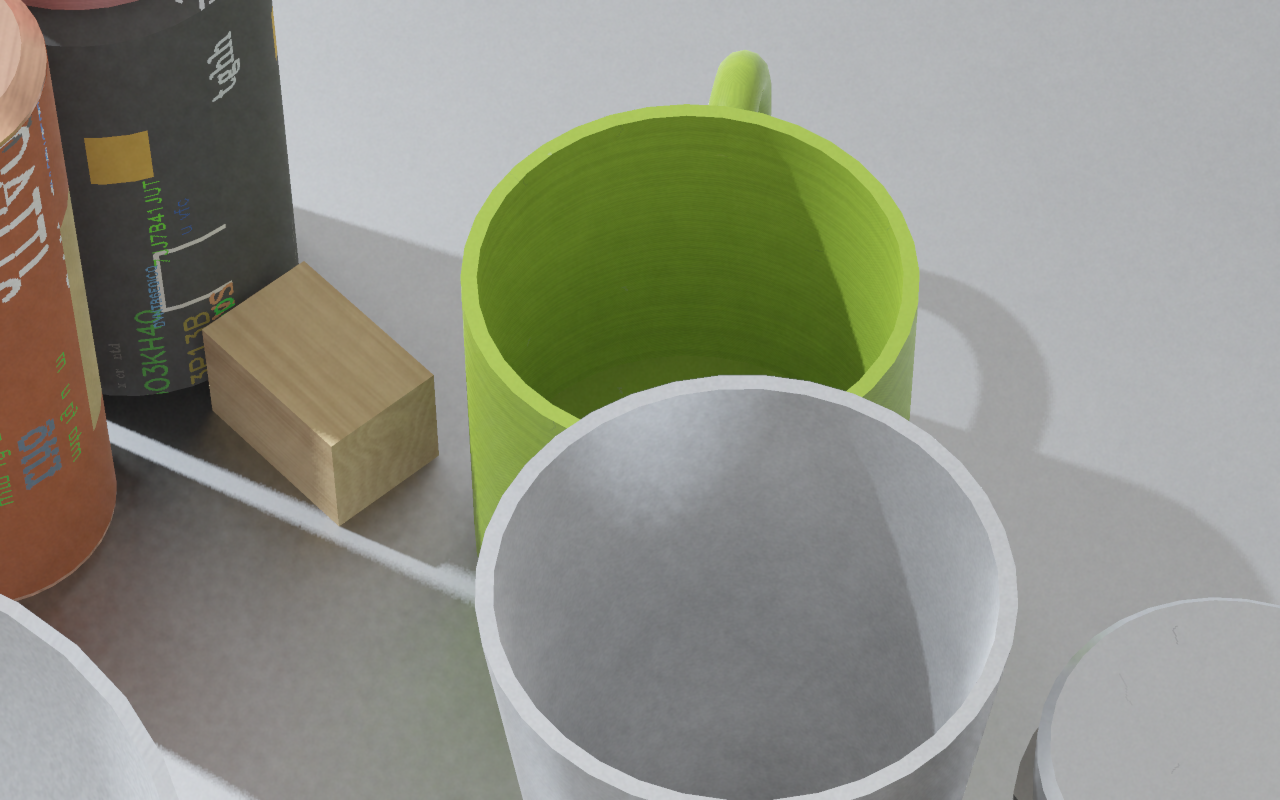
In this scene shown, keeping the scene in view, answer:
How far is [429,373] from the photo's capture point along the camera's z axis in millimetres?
856

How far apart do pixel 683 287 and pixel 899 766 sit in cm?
19.7

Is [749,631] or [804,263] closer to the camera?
[749,631]

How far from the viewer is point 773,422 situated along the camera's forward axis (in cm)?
74.6

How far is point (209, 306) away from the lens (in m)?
0.864

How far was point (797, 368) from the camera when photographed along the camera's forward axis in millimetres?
879

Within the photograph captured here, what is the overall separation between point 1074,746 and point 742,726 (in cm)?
11.6

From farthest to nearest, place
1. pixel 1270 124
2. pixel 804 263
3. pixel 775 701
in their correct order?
1. pixel 1270 124
2. pixel 804 263
3. pixel 775 701

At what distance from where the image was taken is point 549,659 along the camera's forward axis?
29.81 inches

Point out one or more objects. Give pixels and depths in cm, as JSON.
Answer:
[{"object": "block", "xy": [321, 392], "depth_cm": 85.3}]

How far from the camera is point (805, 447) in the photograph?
0.749 meters

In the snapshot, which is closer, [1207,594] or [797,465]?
[797,465]

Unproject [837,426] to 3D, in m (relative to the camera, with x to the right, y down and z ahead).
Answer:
(0.034, 0.005, 0.742)

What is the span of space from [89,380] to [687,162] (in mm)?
122

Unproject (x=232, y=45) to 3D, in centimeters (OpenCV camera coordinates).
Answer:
(-7.7, -6.7, 81.8)

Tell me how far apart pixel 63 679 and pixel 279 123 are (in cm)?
13.9

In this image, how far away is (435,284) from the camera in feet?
2.966

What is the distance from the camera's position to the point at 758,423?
746 millimetres
